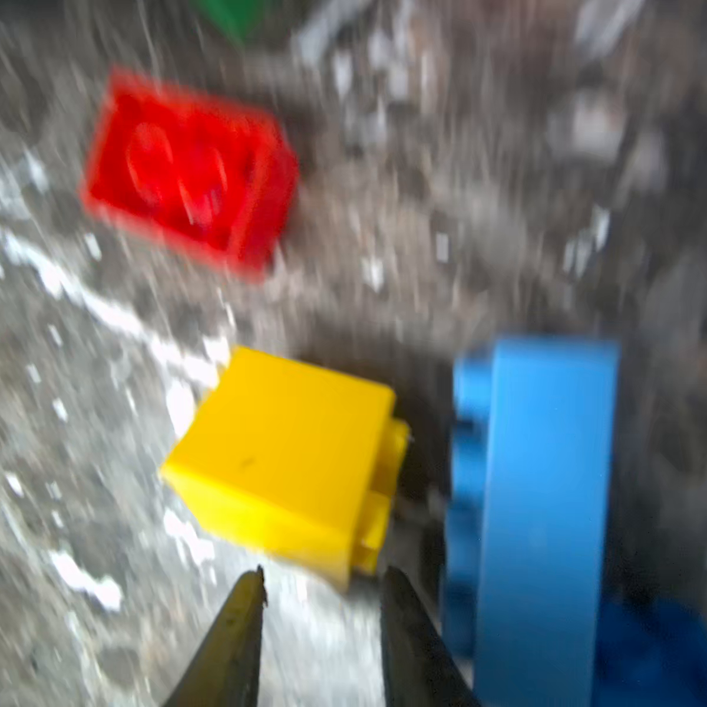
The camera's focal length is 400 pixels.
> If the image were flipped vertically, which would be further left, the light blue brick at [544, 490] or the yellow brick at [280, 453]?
the yellow brick
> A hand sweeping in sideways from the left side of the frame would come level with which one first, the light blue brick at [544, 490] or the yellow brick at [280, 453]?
the yellow brick
